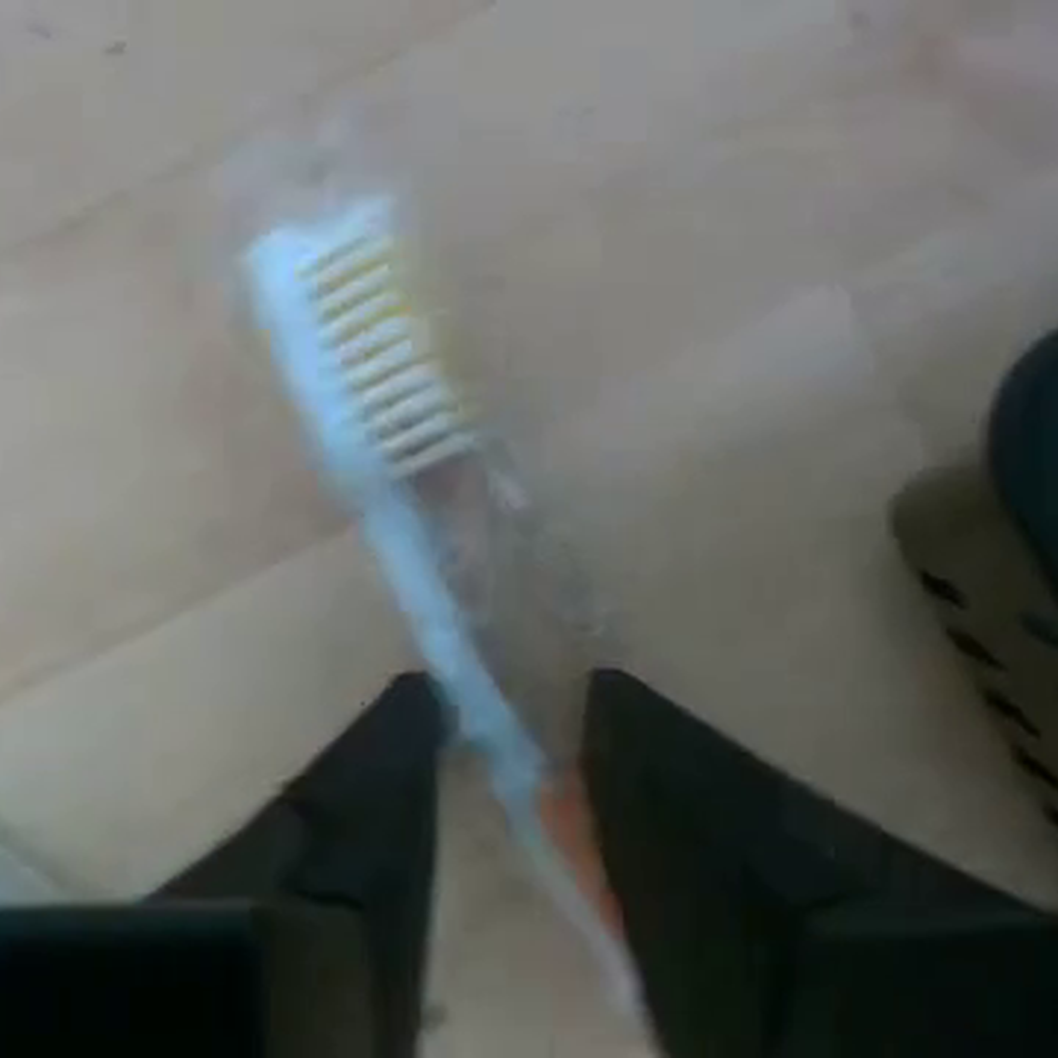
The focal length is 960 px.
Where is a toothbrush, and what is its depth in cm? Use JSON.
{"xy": [348, 333], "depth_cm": 10.4}
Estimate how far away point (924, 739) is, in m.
0.106
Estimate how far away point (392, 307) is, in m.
0.105
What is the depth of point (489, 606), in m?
0.105
